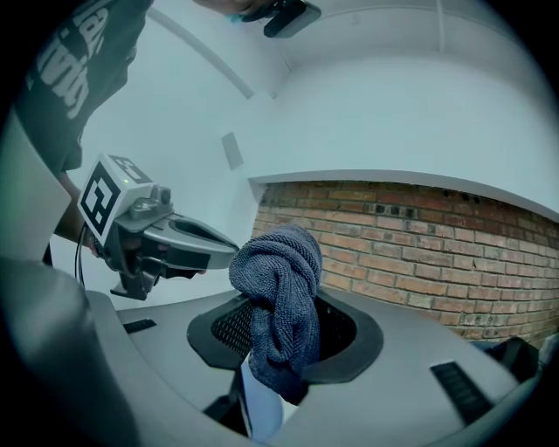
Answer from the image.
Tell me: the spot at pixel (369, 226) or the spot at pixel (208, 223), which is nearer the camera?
spot at pixel (369, 226)
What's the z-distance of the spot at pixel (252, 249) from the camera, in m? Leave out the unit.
0.090
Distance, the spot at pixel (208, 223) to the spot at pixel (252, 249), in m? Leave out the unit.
0.702
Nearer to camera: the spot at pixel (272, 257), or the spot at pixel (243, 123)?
spot at pixel (272, 257)
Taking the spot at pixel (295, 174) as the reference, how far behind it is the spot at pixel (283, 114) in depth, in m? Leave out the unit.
0.171
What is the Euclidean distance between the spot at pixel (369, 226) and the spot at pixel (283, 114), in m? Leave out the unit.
0.928
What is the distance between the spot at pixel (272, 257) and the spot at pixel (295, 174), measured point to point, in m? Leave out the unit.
0.612
